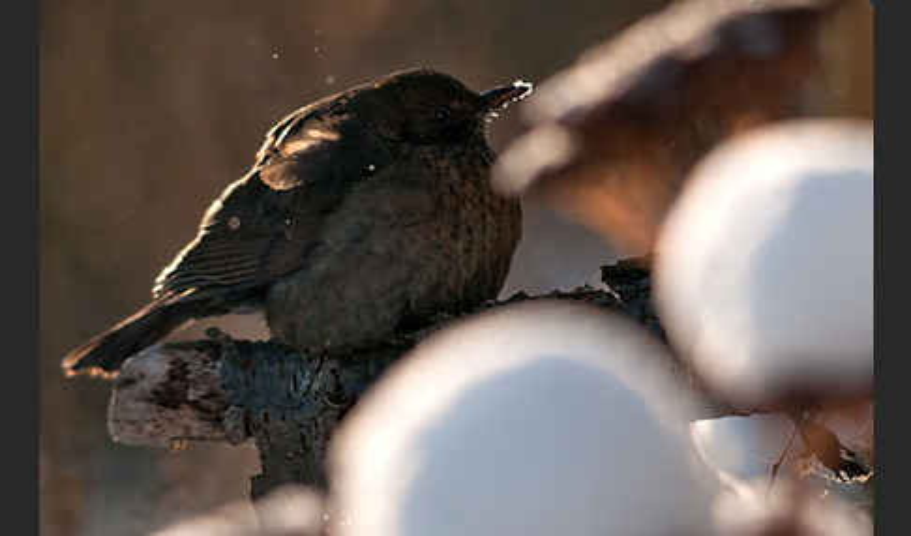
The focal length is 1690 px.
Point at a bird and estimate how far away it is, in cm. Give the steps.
Location: (343, 225)
Opposite edges: (62, 368), (531, 90)
Apparent size = √((531 − 62)² + (368 − 90)²) = 545 px
True size ≈ 13.5 cm
Depth = focal length × true size / apparent size = 1690 × 13.5 / 545 = 41.9 cm
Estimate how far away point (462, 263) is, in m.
0.408
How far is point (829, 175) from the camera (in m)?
0.252
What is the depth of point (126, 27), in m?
0.434
